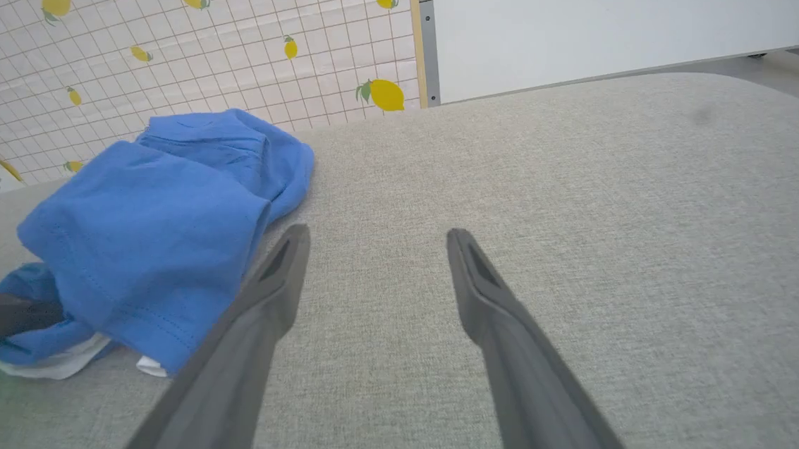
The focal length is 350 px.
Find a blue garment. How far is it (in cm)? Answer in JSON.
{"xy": [143, 234], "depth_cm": 17.4}
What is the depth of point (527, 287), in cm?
17.8
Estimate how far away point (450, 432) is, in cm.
13.4
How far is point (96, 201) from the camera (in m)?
0.178
